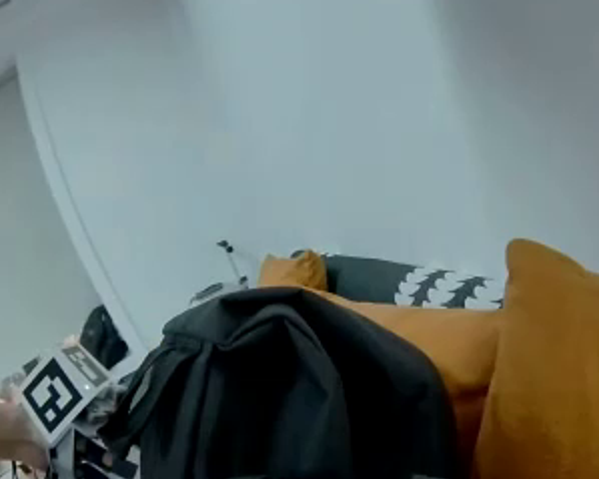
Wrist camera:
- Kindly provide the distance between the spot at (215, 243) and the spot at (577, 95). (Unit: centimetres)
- I get 209 cm.
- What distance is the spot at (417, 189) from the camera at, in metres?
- Roughly 0.44 m.
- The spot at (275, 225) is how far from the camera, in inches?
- Close to 54 in.
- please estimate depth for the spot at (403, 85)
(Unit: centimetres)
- 39 cm, roughly.
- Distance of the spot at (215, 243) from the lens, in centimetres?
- That's 211 cm.
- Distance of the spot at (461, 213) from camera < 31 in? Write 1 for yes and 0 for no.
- 1
